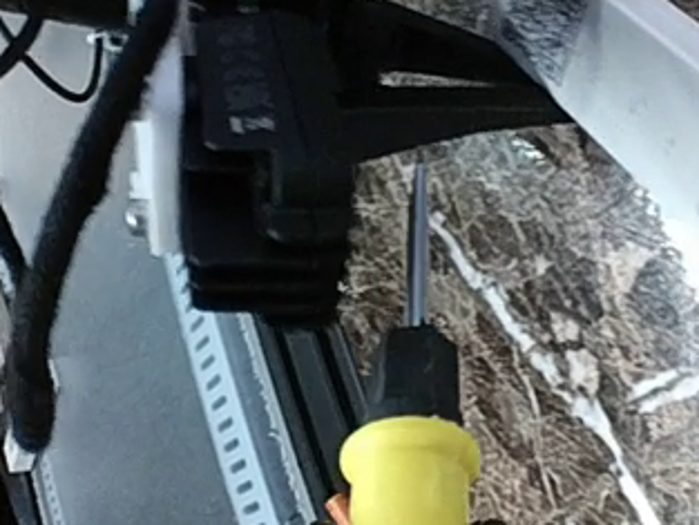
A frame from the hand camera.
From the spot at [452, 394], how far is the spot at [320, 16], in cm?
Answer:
About 10.1cm
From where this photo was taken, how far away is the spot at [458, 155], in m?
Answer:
About 0.248m
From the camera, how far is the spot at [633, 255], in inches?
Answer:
About 7.8in
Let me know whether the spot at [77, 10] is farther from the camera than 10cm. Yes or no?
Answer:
Yes
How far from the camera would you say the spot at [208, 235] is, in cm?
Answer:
About 10.9cm
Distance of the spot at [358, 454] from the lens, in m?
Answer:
About 0.098m
